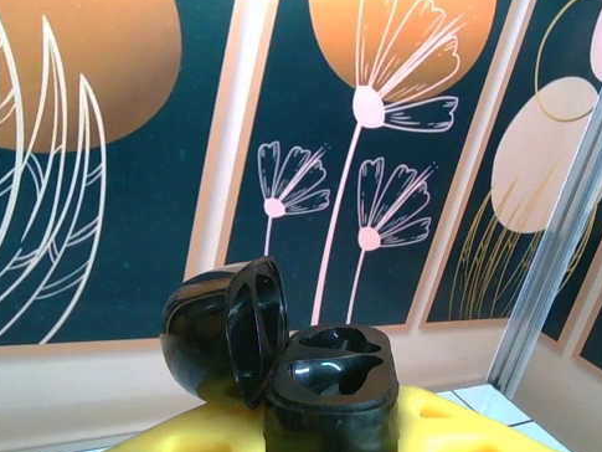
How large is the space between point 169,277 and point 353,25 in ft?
1.103

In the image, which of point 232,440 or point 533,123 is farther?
point 533,123

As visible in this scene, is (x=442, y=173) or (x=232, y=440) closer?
(x=232, y=440)

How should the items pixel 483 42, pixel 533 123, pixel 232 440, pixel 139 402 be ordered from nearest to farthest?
pixel 232 440
pixel 139 402
pixel 483 42
pixel 533 123

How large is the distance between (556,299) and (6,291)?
0.809 meters

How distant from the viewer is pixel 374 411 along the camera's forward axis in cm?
6.8

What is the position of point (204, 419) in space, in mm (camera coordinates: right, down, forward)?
(-15, 31, 78)

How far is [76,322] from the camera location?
51.0cm

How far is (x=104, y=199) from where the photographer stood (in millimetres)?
480

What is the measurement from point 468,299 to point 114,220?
0.559 metres

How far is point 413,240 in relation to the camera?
2.244ft

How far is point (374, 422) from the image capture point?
68mm

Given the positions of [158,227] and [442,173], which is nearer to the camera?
[158,227]

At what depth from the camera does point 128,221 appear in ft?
1.633

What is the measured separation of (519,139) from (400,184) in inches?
8.59

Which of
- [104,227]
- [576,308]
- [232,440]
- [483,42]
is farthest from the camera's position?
[576,308]

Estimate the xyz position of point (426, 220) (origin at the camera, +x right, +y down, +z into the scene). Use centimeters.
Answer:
(17.6, -0.8, 68.1)

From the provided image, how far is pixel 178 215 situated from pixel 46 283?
0.459 feet

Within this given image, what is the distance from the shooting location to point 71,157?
1.489ft

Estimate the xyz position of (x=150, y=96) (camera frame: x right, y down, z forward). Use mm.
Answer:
(-139, -121, 465)

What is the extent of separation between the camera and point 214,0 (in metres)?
0.459

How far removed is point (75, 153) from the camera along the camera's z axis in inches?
17.89

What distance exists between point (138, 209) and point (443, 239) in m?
0.430
